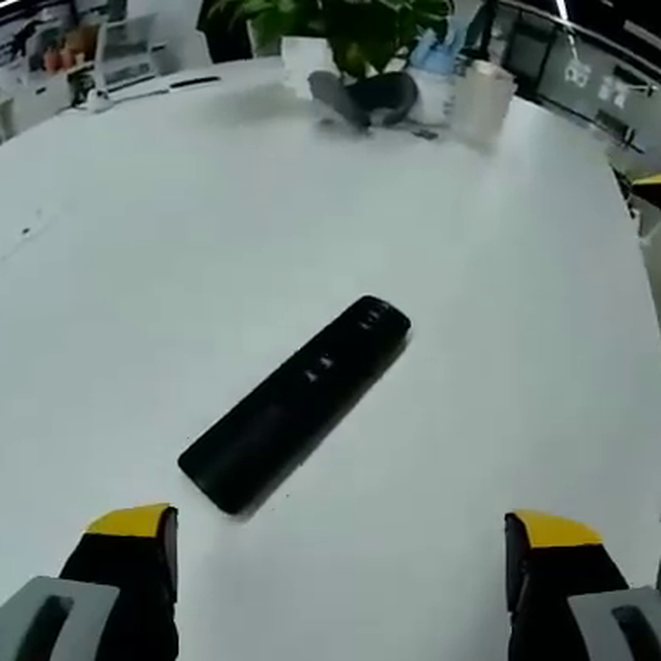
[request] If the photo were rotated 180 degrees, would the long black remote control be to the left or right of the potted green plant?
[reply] Right.
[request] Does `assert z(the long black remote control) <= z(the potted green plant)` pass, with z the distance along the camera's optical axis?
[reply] Yes.
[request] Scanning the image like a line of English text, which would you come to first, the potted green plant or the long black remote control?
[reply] The long black remote control.
